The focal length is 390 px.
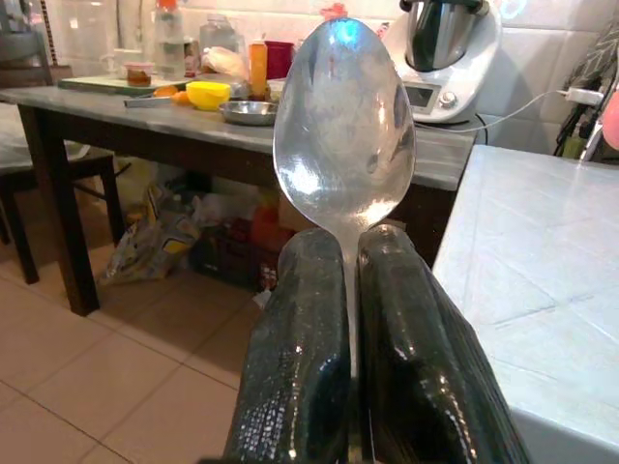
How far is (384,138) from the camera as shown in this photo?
0.377 ft

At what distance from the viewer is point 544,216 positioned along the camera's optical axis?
46.4 centimetres

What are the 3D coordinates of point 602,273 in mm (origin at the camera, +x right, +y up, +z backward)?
(254, -40, -340)

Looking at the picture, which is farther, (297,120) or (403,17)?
(403,17)

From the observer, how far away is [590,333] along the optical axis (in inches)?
10.07

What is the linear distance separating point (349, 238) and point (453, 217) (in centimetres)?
36.1

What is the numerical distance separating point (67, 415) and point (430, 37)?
1253 millimetres

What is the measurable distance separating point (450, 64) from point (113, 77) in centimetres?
95.0

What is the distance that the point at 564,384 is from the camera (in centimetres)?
21.1

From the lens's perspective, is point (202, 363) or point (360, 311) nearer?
point (360, 311)

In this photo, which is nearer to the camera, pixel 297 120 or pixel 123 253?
pixel 297 120

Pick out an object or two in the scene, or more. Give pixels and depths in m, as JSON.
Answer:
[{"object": "spoon", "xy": [342, 136], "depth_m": 0.115}]

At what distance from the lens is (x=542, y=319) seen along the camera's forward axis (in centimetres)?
26.4

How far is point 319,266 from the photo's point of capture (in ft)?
0.242

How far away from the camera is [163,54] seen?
4.017ft

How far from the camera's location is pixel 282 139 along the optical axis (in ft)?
0.390

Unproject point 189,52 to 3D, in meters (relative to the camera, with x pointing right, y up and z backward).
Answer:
(-0.421, 0.605, -1.356)

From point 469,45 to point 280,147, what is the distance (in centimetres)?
96.7
